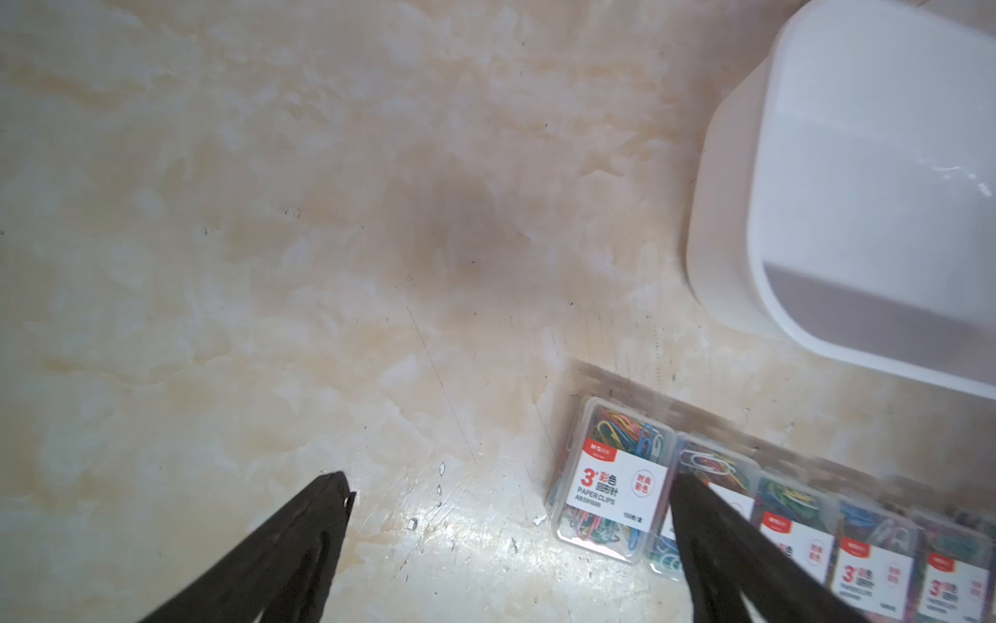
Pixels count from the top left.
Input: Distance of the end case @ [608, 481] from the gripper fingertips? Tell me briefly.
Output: Roughly 103 millimetres.
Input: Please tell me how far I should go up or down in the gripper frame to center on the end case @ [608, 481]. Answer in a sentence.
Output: Move 67 millimetres down.
